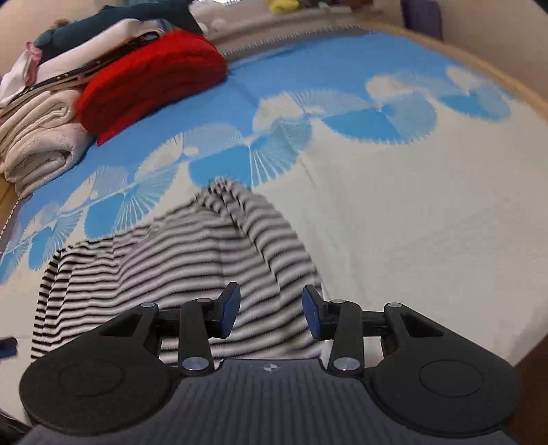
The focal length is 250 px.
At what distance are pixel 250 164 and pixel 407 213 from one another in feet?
0.90

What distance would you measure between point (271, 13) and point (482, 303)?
58.79 inches

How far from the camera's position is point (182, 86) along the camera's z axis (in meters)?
0.76

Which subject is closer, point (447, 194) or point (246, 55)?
point (447, 194)

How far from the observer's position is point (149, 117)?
2.586ft

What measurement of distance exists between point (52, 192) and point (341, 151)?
3.245 feet

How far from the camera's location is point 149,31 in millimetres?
650

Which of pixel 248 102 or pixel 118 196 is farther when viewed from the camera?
pixel 248 102

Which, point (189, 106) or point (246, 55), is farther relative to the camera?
point (246, 55)

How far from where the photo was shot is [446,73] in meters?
0.54

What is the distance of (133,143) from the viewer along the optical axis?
678 millimetres

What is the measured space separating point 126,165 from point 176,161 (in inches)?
7.52

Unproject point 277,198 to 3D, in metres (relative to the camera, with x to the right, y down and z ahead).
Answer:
(0.008, -0.045, 0.372)

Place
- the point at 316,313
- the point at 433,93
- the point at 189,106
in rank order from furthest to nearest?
the point at 189,106 → the point at 433,93 → the point at 316,313

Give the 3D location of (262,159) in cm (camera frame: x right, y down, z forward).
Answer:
(-1.7, -12.4, 44.2)

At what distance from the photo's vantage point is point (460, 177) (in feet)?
1.01

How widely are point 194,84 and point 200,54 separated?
4.52 inches

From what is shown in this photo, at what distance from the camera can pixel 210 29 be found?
1005mm

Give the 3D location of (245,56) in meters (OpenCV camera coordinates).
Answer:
(-0.120, -0.776, 0.955)

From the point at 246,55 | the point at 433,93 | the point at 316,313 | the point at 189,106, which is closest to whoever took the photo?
the point at 316,313

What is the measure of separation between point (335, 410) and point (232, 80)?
3.102 feet

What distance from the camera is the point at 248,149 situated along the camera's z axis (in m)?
0.47

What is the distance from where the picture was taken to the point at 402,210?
0.997 ft
